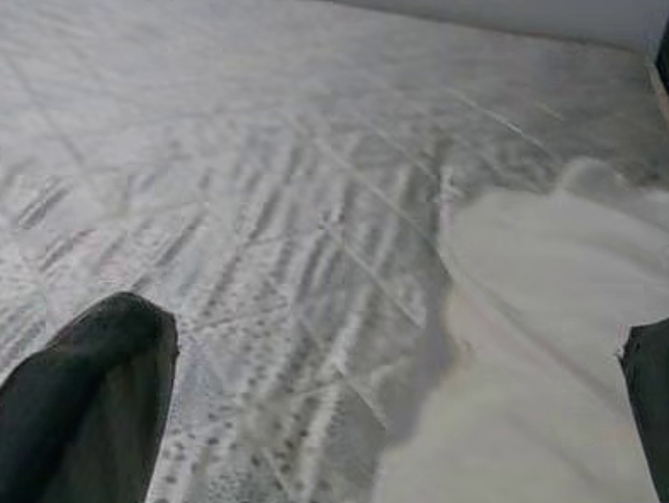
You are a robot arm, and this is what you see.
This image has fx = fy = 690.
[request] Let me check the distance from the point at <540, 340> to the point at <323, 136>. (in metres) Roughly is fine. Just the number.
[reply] 0.56
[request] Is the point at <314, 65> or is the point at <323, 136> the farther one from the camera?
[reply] point at <314, 65>
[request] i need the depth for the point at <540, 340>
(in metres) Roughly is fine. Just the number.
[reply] 0.42
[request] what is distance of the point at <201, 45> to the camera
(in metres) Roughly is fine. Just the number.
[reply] 1.14
